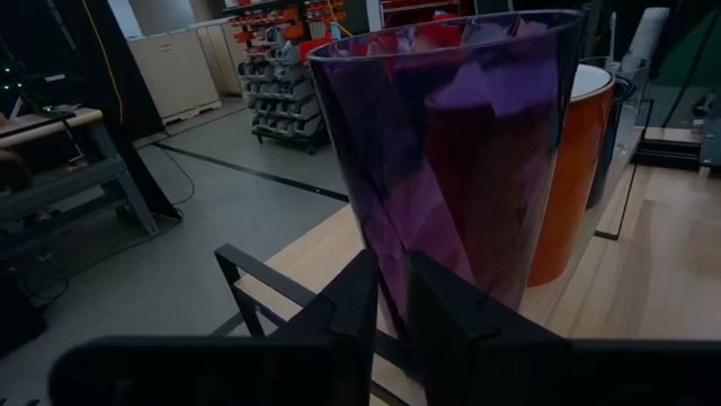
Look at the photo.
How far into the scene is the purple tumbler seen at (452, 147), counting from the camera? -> 0.10 metres.
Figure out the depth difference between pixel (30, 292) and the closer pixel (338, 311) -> 1.85 metres.
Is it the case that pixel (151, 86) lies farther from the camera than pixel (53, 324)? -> Yes.
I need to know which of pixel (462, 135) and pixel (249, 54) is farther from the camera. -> Pixel (249, 54).
